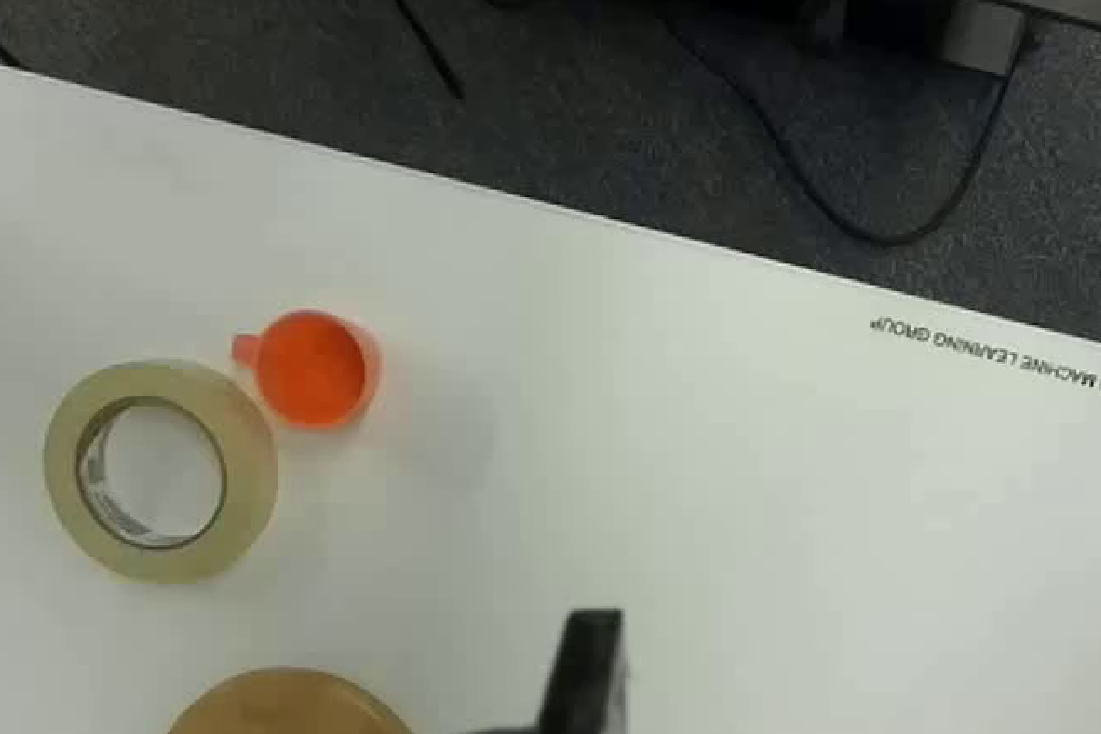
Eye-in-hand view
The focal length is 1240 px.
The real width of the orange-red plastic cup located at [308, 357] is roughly 6.3 cm.
